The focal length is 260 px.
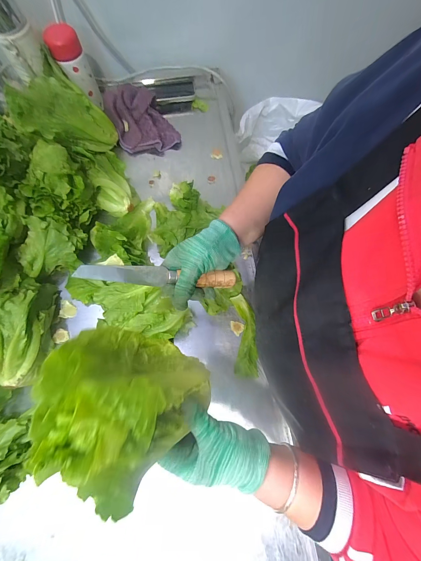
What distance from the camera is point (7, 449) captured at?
37.1cm

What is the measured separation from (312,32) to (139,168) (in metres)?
0.767

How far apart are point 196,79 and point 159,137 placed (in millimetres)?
231

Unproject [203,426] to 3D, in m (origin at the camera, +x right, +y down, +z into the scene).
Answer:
(-0.007, 0.143, 0.253)

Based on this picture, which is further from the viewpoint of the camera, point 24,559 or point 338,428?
point 24,559

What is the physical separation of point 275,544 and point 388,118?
1.805 feet

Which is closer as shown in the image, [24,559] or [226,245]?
[226,245]

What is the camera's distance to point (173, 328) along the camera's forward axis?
0.451 metres

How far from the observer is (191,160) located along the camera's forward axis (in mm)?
614

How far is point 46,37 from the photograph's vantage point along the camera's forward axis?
1.666 ft

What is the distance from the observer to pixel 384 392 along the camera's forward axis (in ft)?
0.622

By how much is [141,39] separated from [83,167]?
53.7 cm

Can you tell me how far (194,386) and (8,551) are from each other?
433 mm

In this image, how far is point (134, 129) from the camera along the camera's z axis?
24.40 inches

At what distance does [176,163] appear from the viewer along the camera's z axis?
0.610 meters

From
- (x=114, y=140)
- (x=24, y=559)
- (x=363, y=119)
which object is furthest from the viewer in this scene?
(x=114, y=140)

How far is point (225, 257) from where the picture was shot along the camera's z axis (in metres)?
0.353

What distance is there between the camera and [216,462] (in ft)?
0.810

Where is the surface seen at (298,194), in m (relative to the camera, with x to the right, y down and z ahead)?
(0.092, -0.091, 0.273)

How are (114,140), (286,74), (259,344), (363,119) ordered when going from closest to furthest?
(363,119)
(259,344)
(114,140)
(286,74)

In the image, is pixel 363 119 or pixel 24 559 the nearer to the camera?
pixel 363 119

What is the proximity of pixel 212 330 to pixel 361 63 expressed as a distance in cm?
124.2

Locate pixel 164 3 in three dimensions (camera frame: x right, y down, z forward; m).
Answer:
(-0.110, -0.664, 0.621)
